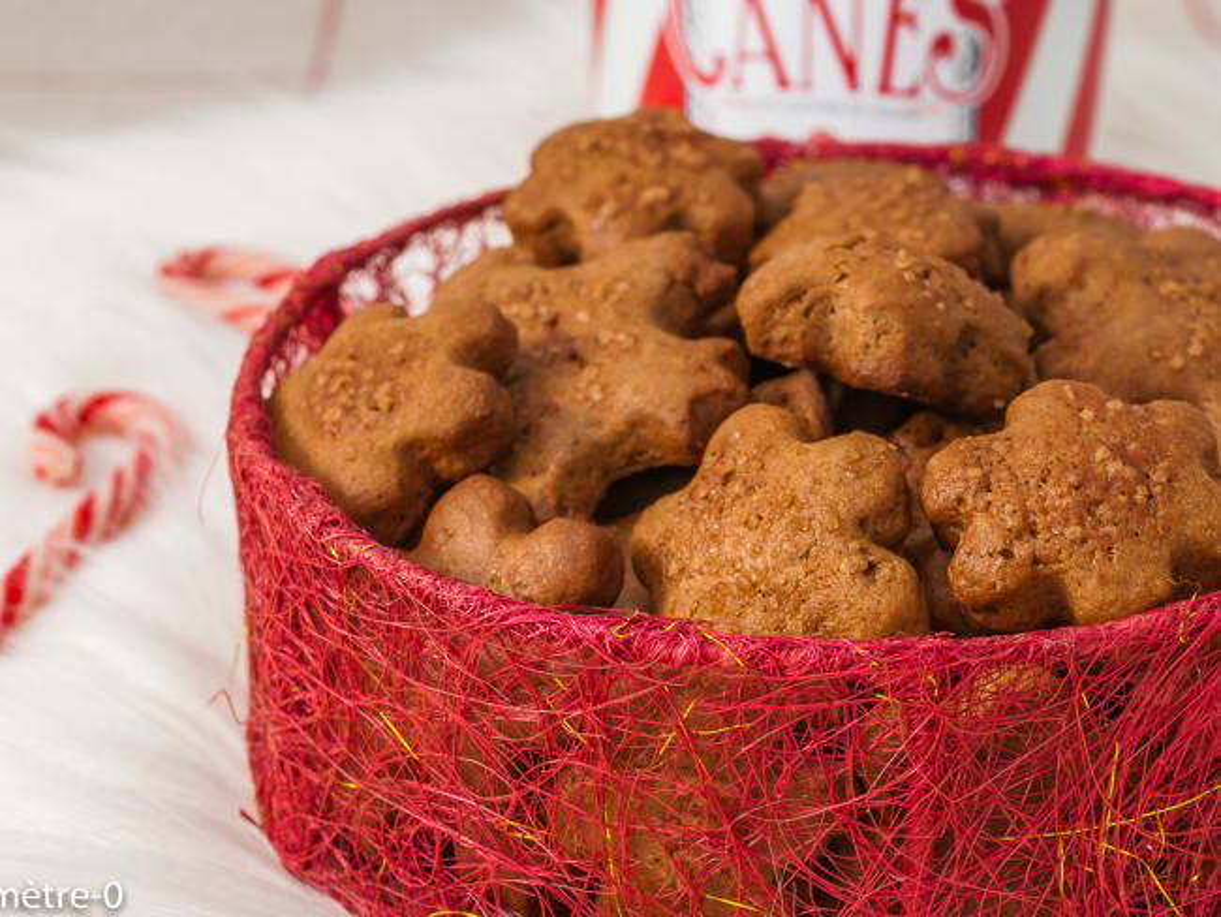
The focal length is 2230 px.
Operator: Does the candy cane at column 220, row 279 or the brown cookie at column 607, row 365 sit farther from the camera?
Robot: the candy cane
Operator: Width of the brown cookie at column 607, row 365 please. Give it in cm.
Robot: 5.8 cm
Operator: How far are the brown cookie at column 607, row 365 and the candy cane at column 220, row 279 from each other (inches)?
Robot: 8.8 in
